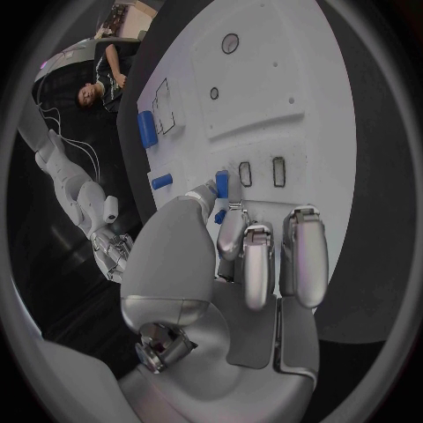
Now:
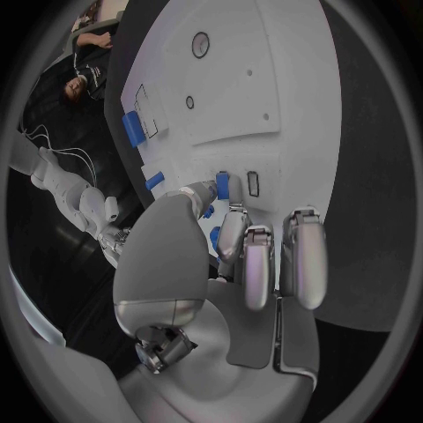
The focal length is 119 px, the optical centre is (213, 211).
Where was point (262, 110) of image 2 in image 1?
[287, 95]
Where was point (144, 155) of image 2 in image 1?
[152, 160]
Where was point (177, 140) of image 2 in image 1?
[193, 137]
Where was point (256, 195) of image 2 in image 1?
[282, 184]
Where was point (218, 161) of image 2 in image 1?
[240, 151]
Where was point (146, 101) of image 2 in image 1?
[167, 96]
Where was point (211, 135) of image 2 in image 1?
[234, 123]
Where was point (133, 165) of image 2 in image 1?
[138, 175]
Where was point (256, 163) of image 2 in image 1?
[282, 147]
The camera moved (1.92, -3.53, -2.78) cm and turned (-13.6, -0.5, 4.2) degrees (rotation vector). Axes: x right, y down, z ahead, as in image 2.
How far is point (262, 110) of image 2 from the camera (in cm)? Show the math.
Match in image 1: (287, 95)
Lens distortion: too large to triangulate
Depth by eye ≈ 7.8 cm
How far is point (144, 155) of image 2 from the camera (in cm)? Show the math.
Match in image 1: (152, 160)
Lens distortion: too large to triangulate
Depth by eye ≈ 27.4 cm
